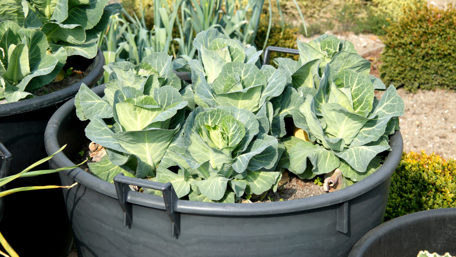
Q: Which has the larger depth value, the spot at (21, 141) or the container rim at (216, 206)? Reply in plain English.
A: When the spot at (21, 141) and the container rim at (216, 206) are compared by camera distance, the farther is the spot at (21, 141).
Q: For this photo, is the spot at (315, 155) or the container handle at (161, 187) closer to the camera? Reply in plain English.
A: Between the container handle at (161, 187) and the spot at (315, 155), the nearer to the camera turns out to be the container handle at (161, 187).
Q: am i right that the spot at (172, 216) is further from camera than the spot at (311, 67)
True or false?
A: False.
